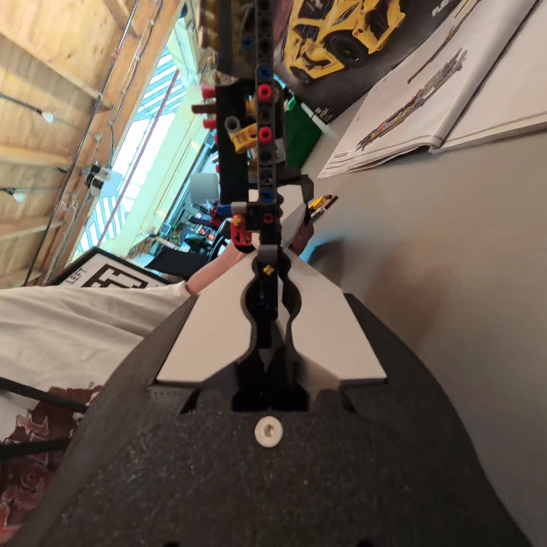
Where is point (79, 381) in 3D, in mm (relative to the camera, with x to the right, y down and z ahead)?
(-218, 121, 259)

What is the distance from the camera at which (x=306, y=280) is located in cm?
10.3

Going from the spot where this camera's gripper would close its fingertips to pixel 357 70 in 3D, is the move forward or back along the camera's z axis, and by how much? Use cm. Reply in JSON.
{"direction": "forward", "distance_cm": 25.2}

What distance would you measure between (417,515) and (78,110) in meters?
5.65

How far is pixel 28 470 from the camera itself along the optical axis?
192mm

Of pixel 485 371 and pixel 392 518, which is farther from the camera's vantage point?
pixel 485 371

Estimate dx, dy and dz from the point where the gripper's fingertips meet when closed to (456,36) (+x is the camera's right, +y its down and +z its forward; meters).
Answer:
(0.187, -0.226, 0.081)

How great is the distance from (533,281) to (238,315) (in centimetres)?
14.0

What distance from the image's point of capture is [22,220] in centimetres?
381.8

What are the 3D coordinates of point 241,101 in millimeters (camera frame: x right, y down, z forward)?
(-15, -78, 105)

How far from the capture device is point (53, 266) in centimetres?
470.9

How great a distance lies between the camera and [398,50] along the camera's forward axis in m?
0.35

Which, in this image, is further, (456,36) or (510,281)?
(456,36)

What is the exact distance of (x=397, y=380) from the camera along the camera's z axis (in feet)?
0.21

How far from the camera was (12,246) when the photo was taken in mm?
3877

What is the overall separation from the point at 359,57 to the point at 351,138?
0.444ft

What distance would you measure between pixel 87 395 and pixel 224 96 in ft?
1.04

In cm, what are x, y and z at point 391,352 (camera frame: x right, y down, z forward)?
(3.7, 2.4, 7.1)

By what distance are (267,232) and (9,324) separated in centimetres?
35.6

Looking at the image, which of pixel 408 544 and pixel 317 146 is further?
pixel 317 146

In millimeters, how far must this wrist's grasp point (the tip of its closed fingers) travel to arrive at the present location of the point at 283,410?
136

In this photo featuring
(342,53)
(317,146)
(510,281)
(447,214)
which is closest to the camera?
(510,281)

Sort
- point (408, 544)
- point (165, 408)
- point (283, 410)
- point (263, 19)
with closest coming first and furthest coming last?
1. point (408, 544)
2. point (165, 408)
3. point (263, 19)
4. point (283, 410)

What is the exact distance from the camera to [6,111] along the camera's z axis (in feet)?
9.24

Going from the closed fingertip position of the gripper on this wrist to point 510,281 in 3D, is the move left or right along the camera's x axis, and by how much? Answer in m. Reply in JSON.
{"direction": "right", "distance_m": 0.122}

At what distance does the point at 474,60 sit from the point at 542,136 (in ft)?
0.36

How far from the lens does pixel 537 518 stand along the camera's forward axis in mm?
80
